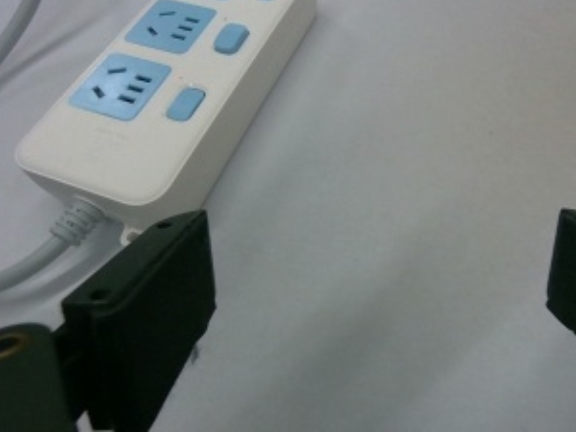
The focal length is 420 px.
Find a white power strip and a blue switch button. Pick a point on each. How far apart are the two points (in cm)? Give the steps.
White power strip: at (127, 148), depth ≈ 16.5 cm
Blue switch button: at (189, 98), depth ≈ 17.7 cm
Gap across the image ≈ 3.0 cm
Depth gap = 17.7 − 16.5 = 1.2 cm
Total distance = √(gap across the image² + depth gap²) = √(3.0² + 1.2²) = 3.2 cm
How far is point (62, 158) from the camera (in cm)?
16.3
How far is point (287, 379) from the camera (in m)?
0.147
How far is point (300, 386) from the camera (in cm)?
14.6
